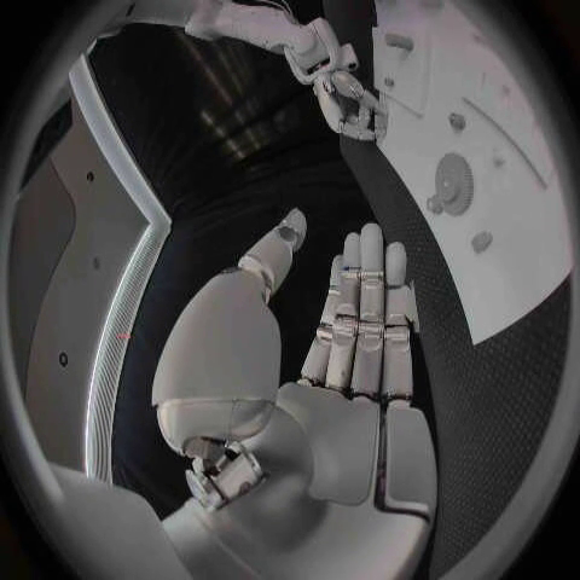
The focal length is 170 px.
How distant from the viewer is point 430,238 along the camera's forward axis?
0.695 ft

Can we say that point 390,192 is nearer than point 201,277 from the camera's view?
Yes

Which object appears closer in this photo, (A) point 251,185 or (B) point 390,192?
(B) point 390,192

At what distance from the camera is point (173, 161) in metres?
1.117

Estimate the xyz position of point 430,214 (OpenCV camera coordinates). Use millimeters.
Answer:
(217, -95, 195)

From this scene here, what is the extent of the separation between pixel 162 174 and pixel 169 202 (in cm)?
26.7

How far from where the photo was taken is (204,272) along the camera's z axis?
0.993m

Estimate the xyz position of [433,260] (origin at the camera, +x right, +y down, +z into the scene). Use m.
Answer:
(0.234, -0.040, 0.214)

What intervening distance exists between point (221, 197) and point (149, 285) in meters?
0.951

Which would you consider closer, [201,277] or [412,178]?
[412,178]

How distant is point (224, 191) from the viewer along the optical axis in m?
1.448

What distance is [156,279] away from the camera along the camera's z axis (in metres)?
1.136

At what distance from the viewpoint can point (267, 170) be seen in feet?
4.297

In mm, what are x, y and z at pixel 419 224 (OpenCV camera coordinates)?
(229, -95, 236)

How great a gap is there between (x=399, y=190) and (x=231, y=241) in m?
1.020

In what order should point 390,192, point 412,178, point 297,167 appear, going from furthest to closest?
1. point 297,167
2. point 390,192
3. point 412,178

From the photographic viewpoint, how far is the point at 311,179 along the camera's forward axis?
3.595 ft

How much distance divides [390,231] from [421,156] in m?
0.208

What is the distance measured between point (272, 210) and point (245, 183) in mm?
567

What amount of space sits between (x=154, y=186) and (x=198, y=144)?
0.616 metres

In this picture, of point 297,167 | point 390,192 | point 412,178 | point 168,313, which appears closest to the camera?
point 412,178

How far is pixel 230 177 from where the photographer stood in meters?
1.400

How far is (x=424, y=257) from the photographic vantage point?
0.240 m
